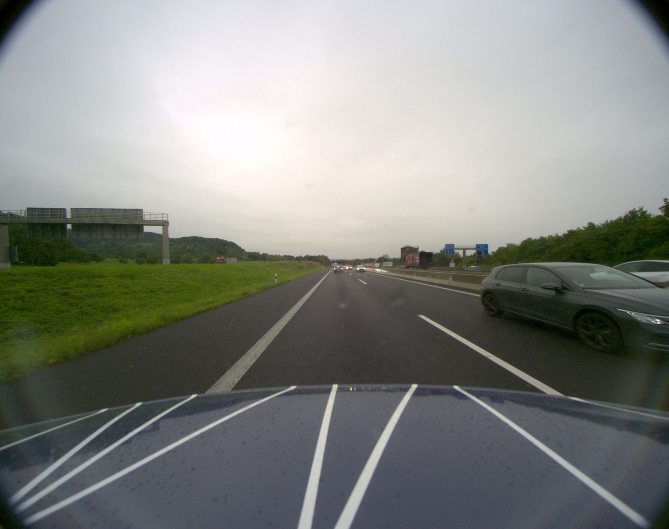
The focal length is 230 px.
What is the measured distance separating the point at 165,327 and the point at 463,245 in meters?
86.1

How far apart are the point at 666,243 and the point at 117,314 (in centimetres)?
6718

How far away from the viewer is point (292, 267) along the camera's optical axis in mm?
56834

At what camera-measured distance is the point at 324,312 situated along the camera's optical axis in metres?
8.23

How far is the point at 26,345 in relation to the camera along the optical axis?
5.93 meters

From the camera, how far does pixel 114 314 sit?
9.00 m

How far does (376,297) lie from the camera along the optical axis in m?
11.5

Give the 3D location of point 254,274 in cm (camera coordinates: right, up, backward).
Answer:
(-980, -94, -2825)

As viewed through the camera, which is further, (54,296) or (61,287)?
(61,287)

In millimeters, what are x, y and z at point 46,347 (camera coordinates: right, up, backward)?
(-6737, -1864, -5475)

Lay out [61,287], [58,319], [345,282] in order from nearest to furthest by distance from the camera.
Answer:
[58,319]
[61,287]
[345,282]

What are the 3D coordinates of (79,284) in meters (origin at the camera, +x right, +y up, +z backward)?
(-12.03, -0.79, -11.02)

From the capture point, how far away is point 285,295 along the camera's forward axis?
43.7ft

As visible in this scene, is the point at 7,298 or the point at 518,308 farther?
the point at 7,298

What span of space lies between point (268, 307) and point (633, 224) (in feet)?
234

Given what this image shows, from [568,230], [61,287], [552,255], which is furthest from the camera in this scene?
[552,255]

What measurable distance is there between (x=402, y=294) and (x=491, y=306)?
6255 mm

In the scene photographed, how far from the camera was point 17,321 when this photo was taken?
6840 mm

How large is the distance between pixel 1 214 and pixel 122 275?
3492 centimetres

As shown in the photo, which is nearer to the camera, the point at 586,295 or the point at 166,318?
the point at 586,295

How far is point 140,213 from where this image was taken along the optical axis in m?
32.5

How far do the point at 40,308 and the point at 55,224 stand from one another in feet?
121

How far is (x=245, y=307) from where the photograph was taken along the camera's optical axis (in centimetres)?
987
